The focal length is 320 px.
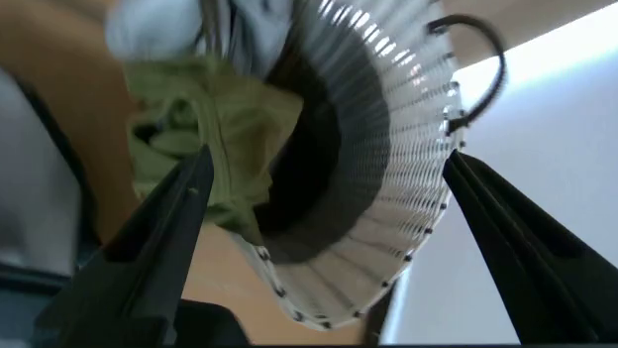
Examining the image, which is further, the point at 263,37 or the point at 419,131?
the point at 419,131

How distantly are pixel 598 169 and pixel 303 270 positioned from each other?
532 millimetres

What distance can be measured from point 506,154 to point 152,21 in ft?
2.360

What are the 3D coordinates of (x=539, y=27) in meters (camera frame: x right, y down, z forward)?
(0.489, -0.312, 0.680)

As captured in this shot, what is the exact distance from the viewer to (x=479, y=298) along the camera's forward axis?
648 mm

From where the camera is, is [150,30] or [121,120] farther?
[121,120]

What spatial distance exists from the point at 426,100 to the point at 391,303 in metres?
0.530

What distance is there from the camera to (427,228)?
0.386 m

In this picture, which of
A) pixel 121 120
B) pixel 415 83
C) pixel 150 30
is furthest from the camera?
pixel 121 120

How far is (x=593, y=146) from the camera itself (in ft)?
1.848

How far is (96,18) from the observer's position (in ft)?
1.976

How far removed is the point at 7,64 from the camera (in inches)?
21.50

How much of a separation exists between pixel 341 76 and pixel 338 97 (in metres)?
0.043

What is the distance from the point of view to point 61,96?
57.8 centimetres

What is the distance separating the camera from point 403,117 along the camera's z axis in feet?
1.581

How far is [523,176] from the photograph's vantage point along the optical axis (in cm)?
65.1

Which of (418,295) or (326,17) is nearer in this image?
(326,17)

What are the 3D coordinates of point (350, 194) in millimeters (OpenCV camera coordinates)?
(72, 36, 563)

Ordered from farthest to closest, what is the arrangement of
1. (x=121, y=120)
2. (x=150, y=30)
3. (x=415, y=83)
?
(x=121, y=120) → (x=415, y=83) → (x=150, y=30)

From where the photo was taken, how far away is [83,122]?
591mm

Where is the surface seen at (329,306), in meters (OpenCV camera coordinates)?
(0.023, 0.146, 0.354)

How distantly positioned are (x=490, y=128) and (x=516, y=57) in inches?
7.01

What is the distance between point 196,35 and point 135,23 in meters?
0.044
